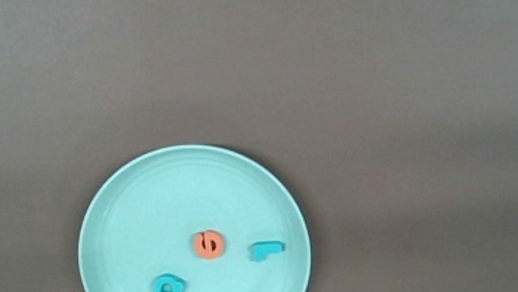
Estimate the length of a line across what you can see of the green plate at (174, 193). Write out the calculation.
Physical span ≈ 19.7 cm
Edges: (79, 255), (309, 255)
Apparent span = 309 - 79 = 230 px
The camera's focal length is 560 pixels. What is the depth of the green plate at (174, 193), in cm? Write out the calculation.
Depth = focal length * physical span / apparent span = 560 * 19.7 / 230 = 48.0 cm
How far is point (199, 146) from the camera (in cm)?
46.4
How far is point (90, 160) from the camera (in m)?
0.492
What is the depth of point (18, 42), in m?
0.475
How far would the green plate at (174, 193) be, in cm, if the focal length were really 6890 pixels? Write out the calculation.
Depth = focal length * physical span / apparent span = 6890 * 19.7 / 230 = 590.1 cm
